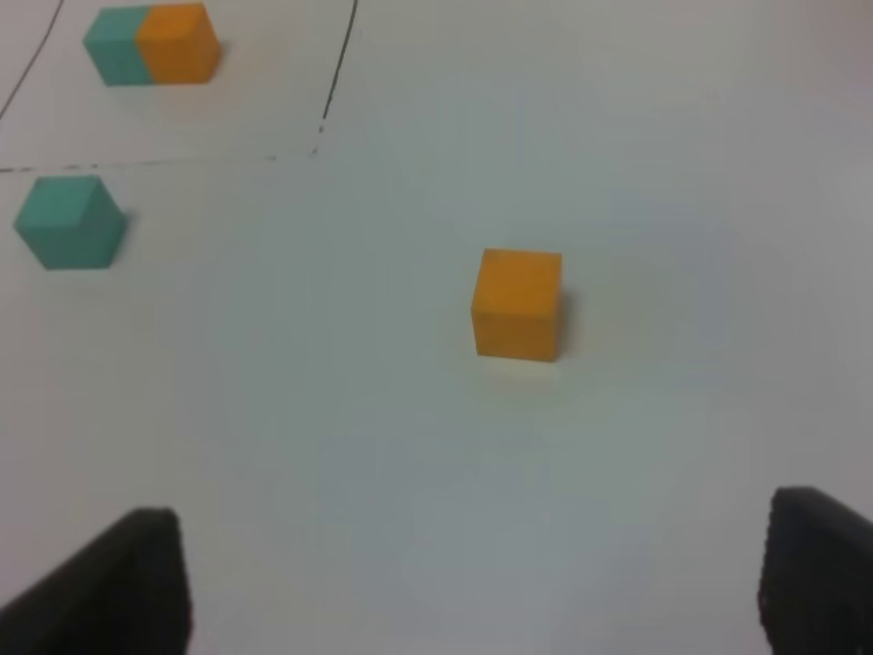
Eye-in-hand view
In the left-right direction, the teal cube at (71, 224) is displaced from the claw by 0.198 m left.
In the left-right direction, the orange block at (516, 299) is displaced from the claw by 0.042 m right.
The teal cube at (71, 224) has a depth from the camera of 0.470 m.
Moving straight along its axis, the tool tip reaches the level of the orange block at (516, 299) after 0.270 m.
